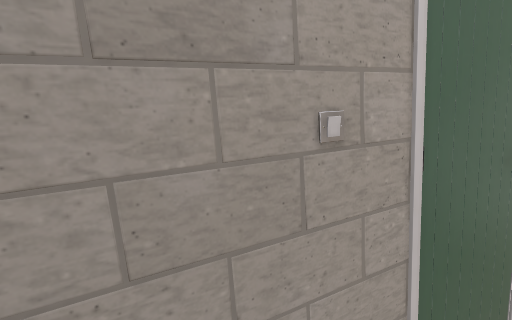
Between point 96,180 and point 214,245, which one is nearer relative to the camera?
point 96,180

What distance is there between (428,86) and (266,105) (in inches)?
24.98

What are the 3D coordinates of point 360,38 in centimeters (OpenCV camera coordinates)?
(30.0, -34.9, 68.8)

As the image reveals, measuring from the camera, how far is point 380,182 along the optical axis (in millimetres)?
784

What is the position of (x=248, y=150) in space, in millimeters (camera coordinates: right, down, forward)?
(-18, -23, 583)

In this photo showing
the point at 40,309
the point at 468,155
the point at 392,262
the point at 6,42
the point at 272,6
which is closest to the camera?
the point at 6,42

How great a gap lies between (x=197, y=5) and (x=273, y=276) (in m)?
0.68

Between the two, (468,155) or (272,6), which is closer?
(272,6)

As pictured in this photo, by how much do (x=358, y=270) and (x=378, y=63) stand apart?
65.9cm

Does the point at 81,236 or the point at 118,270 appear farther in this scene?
the point at 118,270

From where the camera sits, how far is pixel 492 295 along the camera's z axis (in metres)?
1.21

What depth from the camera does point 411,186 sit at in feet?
2.77

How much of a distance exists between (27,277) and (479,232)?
1.57 metres

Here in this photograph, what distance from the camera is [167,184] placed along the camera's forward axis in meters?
0.52

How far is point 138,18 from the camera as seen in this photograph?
461mm

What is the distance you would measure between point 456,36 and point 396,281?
91.5 cm

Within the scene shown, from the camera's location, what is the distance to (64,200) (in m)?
0.45

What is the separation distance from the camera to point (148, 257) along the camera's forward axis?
515 millimetres

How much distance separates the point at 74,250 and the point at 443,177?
1.18m

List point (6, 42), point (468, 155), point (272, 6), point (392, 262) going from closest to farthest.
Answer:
point (6, 42)
point (272, 6)
point (392, 262)
point (468, 155)

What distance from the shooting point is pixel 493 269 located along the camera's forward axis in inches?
46.55

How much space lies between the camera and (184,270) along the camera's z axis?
0.55 meters

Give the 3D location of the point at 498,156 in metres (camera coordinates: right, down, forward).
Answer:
(1.094, -0.016, 1.081)
